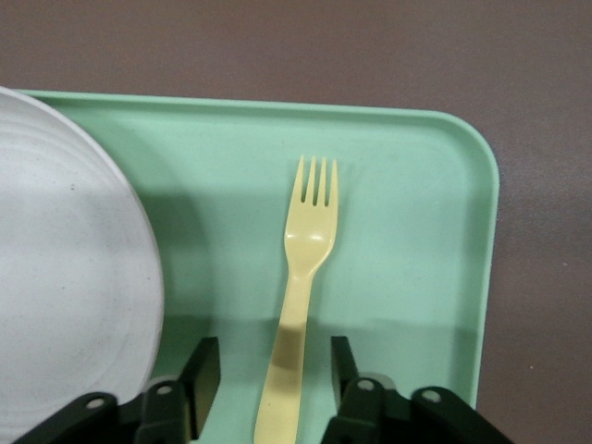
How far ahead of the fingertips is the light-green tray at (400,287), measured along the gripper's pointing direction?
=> 0.7 in.
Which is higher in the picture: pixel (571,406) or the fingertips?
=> The fingertips.
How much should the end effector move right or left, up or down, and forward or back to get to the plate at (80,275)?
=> 4.1 in to the left, 1.2 in up, 1.1 in forward.
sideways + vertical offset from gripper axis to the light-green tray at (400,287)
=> 2.5 in to the right, 1.0 in up.
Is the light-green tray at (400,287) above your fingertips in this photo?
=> Yes.
